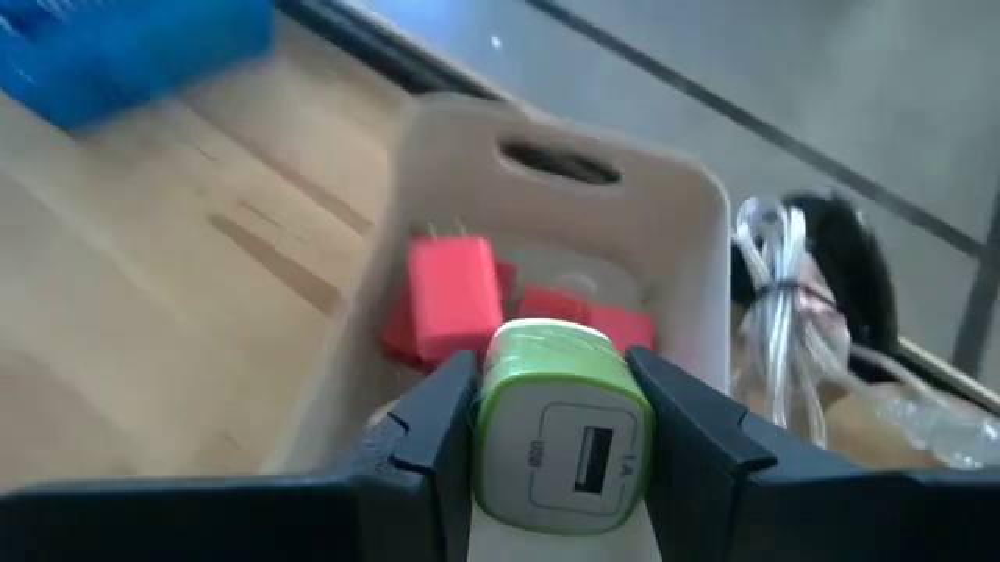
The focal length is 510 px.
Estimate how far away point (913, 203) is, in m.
1.501
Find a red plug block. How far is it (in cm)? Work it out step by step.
Pixel: (547, 303)
Endpoints: (520, 301), (588, 308)
Size in the image = sqrt((588 - 520)**2 + (308 - 301)**2) = 68 px
Physical size ~ 3.0 cm
Distance from the camera = focal length * physical size / size in the image = 510 * 3.0 / 68 = 22.5 cm
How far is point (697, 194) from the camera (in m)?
0.213
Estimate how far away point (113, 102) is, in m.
0.277
